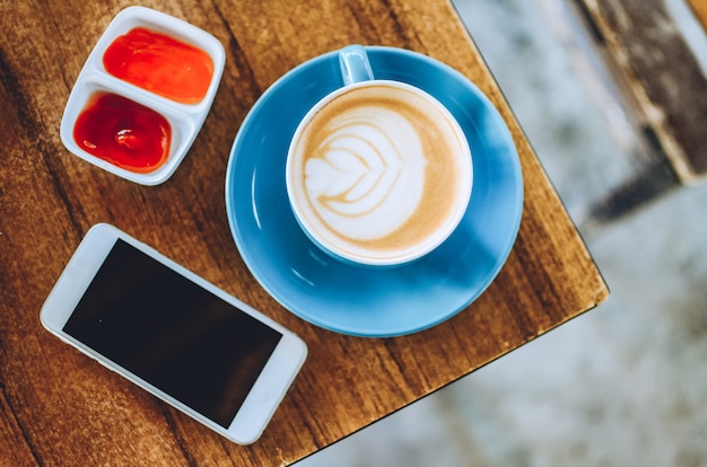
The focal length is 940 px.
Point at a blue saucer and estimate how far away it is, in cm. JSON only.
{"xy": [359, 283], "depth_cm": 50.1}
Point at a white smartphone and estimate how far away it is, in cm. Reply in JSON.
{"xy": [174, 334], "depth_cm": 51.4}
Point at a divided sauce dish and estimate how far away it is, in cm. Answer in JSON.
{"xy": [143, 93], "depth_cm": 49.7}
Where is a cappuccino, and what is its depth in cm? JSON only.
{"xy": [380, 173], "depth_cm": 49.6}
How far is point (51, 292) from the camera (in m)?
0.508
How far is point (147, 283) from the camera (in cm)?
51.2
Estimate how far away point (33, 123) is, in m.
0.518
